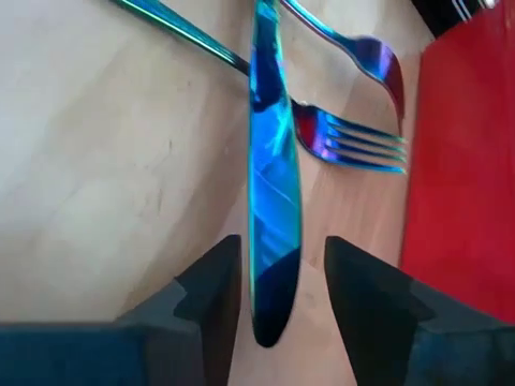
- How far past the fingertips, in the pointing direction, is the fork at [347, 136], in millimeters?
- 41 mm
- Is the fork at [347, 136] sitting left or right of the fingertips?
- Right
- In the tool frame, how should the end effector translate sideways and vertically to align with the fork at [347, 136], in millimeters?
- Right by 26 mm, then up by 27 mm
